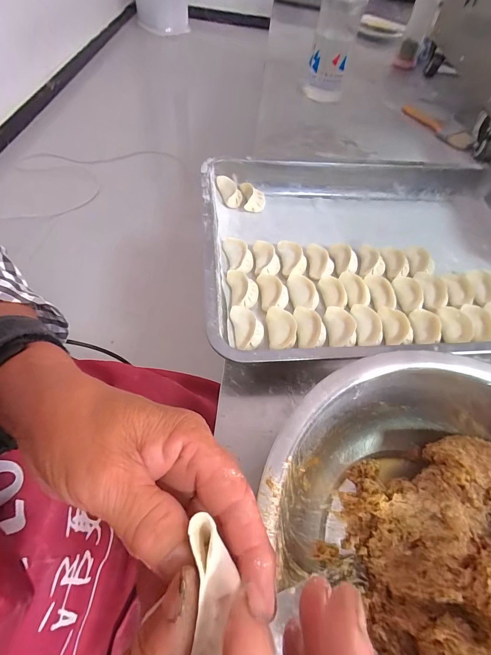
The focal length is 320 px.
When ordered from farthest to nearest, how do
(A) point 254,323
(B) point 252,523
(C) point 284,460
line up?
(A) point 254,323
(C) point 284,460
(B) point 252,523

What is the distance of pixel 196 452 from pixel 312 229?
0.438 metres

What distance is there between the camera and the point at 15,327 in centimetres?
16.5

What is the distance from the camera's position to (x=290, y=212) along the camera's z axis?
0.505 meters

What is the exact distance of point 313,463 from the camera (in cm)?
26.8

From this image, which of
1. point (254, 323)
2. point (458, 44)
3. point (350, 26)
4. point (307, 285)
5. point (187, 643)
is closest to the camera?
point (187, 643)

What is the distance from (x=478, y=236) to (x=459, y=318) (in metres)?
0.262

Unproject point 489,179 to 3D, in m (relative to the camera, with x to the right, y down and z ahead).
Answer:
(0.399, -0.241, 0.523)

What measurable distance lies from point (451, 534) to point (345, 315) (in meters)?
0.212

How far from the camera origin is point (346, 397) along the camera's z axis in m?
0.252

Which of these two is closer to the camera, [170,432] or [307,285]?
[170,432]

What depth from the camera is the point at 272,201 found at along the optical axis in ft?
1.658

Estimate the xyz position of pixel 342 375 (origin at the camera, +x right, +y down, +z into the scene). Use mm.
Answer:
(76, 37, 250)

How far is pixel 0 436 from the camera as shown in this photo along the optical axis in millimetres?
179

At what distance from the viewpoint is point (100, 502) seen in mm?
119

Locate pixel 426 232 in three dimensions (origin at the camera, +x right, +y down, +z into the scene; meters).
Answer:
(0.306, -0.161, 0.542)

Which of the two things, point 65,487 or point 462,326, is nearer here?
point 65,487

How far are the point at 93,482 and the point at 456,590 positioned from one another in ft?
0.749

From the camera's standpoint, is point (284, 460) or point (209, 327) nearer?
point (284, 460)

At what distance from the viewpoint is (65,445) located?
0.124 meters

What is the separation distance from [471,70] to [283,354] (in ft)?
4.110

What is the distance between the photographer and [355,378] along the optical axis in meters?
0.253

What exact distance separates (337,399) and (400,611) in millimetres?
148
